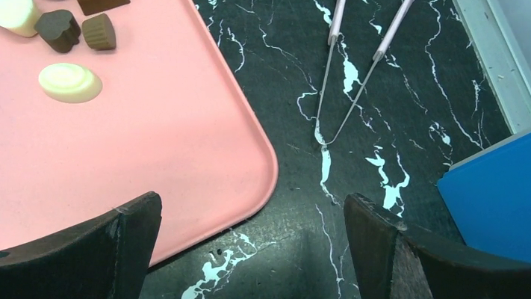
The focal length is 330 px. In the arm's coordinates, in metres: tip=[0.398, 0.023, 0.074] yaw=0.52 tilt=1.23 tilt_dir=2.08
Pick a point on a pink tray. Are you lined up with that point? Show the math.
Pink tray: at (54, 160)
Where the gripper would land, going straight down: (250, 222)
Offset right in the image ≈ -0.127 m
Offset up in the image ≈ 0.038 m
Image right, in the arm's axes = (cos(yaw), sin(yaw)) = (cos(0.52), sin(0.52)) = (0.868, 0.497)
Image up, in the arm's axes = (-sin(yaw), cos(yaw)) = (-0.497, 0.868)
Move = offset right × image right + offset up × image up = -0.127 × (0.868, 0.497) + 0.038 × (-0.497, 0.868) = (-0.129, -0.030) m
New position = tip + move = (0.398, 0.023) + (-0.129, -0.030) = (0.269, -0.007) m
Length of the move = √((-0.129)² + (-0.030)²) = 0.132 m
Lined up (within 0.02 m)? 0.132 ≥ 0.02, so no
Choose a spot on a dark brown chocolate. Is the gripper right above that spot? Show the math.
Dark brown chocolate: at (57, 28)
Where the gripper would land, going straight down: (250, 222)
Offset right in the image ≈ -0.134 m
Offset up in the image ≈ 0.128 m
Image right, in the arm's axes = (cos(yaw), sin(yaw)) = (cos(0.52), sin(0.52)) = (0.868, 0.497)
Image up, in the arm's axes = (-sin(yaw), cos(yaw)) = (-0.497, 0.868)
Move = offset right × image right + offset up × image up = -0.134 × (0.868, 0.497) + 0.128 × (-0.497, 0.868) = (-0.180, 0.045) m
New position = tip + move = (0.398, 0.023) + (-0.180, 0.045) = (0.218, 0.068) m
Length of the move = √((-0.180)² + 0.045²) = 0.186 m
Lined up (within 0.02 m)? 0.186 ≥ 0.02, so no
